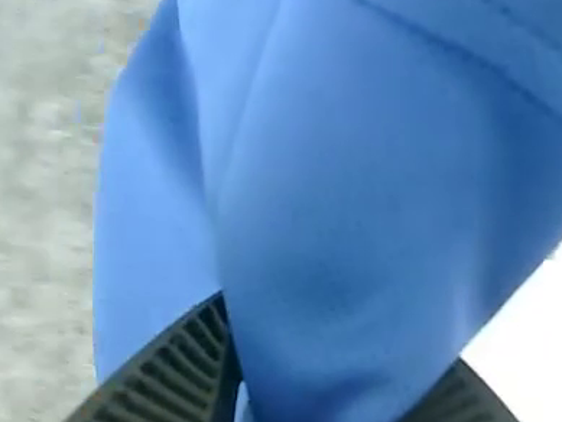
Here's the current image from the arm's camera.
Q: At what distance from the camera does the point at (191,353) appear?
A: 108 millimeters.
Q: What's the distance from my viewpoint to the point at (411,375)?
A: 100 millimeters.
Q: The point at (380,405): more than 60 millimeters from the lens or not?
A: Yes.
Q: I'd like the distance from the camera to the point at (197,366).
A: 106 millimeters.
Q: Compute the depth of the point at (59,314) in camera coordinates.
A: 272 millimeters.
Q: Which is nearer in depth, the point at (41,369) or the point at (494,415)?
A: The point at (494,415).
